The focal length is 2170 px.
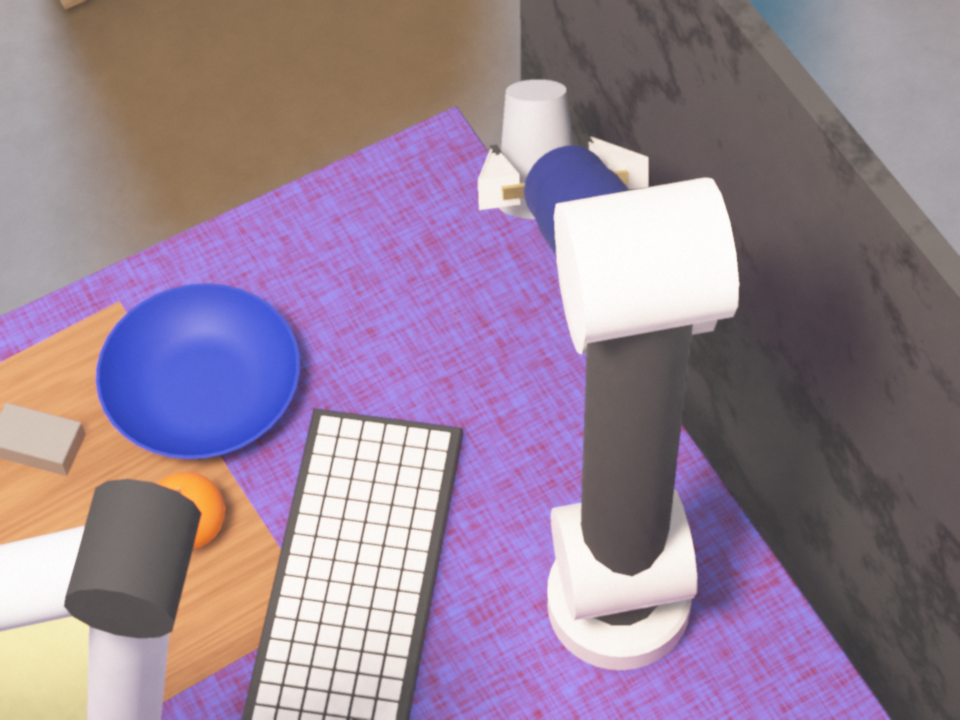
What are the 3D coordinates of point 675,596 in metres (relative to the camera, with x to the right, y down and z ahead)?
(0.150, 0.182, 1.669)

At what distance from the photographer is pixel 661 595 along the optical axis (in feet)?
5.46

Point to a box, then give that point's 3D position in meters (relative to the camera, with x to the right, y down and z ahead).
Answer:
(39, 439), at (-0.372, 0.067, 1.836)

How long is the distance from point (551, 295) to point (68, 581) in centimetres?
81.5

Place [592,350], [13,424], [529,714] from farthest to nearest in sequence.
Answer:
1. [13,424]
2. [529,714]
3. [592,350]

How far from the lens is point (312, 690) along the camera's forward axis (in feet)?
5.66

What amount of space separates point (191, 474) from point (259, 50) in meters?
1.47

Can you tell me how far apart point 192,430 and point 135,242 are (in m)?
1.16

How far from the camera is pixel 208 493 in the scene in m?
1.77

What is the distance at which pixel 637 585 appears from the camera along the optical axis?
1.65m

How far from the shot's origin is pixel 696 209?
1.31 metres

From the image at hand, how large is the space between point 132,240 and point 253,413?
1171mm

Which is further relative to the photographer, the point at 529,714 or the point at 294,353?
the point at 294,353

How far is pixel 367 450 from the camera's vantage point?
1.83 meters

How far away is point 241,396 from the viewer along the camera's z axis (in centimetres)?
187.6

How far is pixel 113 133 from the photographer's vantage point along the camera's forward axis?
3.08m

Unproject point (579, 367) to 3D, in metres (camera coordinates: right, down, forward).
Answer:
(0.087, 0.007, 1.891)
